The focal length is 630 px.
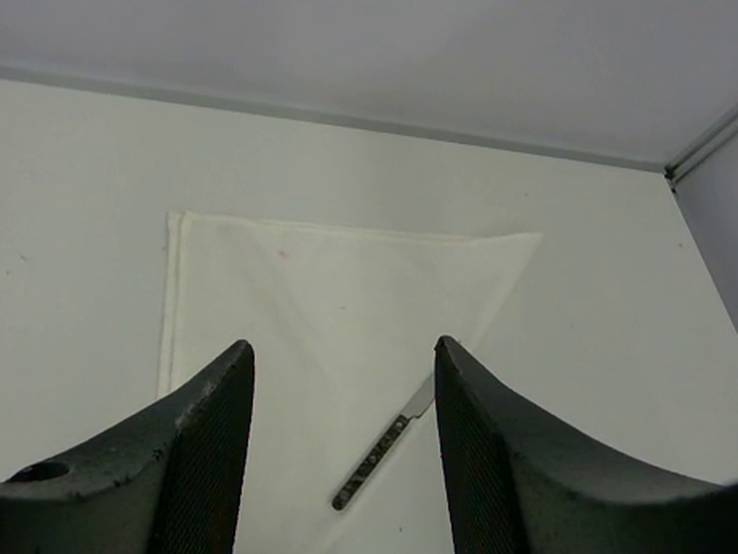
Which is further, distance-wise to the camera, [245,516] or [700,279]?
[700,279]

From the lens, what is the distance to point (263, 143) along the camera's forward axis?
2.482 ft

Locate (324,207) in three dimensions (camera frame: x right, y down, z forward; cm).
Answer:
(-5.3, -8.2, 74.0)

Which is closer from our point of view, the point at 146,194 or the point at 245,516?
the point at 245,516

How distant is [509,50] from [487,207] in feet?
0.656

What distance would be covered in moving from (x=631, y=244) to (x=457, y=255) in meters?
0.299

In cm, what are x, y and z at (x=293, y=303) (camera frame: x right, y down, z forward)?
(-8.0, 2.8, 66.3)

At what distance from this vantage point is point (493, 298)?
0.764m

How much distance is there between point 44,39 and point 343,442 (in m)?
0.533

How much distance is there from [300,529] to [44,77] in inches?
22.01

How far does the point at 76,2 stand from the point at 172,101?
14.9 cm

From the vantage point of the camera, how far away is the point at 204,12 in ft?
2.174

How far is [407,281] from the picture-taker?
2.395 feet

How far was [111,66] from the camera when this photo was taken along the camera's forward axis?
0.704m

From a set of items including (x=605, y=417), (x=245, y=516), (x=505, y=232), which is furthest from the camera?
(x=505, y=232)

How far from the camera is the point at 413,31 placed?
73.1cm

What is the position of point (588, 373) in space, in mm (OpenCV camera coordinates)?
(261, 116, 760)

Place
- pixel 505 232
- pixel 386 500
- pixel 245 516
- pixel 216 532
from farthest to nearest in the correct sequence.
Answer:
pixel 505 232, pixel 386 500, pixel 245 516, pixel 216 532

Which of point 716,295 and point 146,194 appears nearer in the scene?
point 146,194

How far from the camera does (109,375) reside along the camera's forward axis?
559 mm

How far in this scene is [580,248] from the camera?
2.831 feet

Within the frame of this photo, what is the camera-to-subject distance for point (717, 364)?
0.850 m

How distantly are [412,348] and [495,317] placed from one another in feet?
0.405
